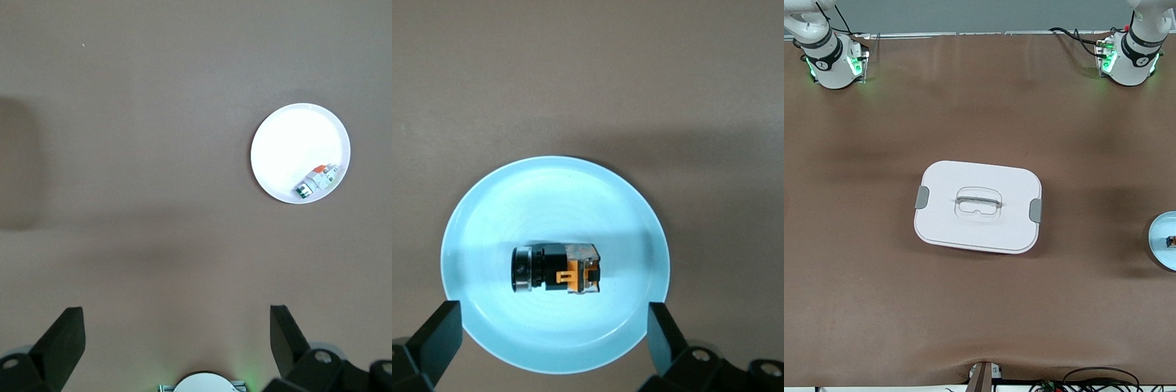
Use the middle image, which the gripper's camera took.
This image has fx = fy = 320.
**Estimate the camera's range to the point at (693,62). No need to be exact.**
10 in.

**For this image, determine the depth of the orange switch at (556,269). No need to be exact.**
9 in.

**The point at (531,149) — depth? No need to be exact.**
10 in.

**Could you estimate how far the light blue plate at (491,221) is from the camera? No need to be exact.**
10 in.

